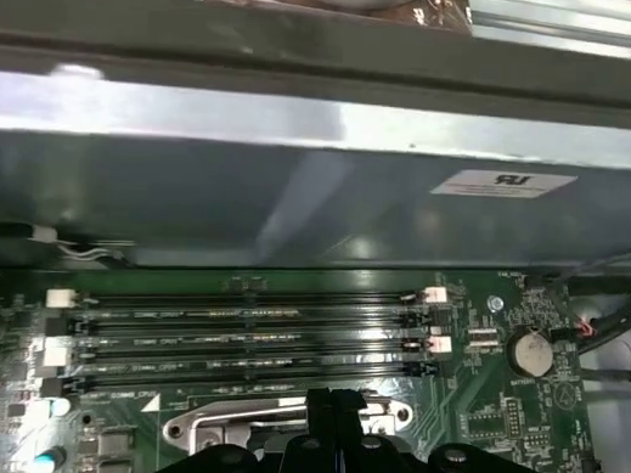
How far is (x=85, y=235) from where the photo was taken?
15.0 cm

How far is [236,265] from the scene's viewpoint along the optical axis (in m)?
0.195

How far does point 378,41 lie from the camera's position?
64mm

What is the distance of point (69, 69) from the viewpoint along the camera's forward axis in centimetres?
5.4

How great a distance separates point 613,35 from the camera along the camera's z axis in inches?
12.94

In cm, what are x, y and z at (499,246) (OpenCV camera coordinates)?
(6.8, 0.4, 18.0)

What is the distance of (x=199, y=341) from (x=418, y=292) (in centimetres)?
9.4

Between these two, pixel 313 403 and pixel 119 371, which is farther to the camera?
pixel 119 371

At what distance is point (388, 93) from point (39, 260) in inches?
6.09

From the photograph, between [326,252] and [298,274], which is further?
[298,274]

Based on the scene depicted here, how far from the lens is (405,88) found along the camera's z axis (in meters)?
0.066

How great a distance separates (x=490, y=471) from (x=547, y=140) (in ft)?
0.237

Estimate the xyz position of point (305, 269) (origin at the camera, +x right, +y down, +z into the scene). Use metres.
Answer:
(-0.004, 0.014, 0.208)

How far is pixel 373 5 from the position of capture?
26.7 centimetres

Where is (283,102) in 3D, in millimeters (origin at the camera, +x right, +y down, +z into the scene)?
(-4, -17, 60)

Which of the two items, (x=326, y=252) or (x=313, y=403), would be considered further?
(x=326, y=252)

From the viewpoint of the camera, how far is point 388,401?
0.206 meters

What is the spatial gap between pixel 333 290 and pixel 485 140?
5.88 inches

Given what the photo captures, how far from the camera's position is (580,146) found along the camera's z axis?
0.237ft

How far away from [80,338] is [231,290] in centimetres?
5.9

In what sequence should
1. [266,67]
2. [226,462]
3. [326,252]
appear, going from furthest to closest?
[326,252], [226,462], [266,67]

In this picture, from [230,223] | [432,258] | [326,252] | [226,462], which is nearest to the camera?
[226,462]
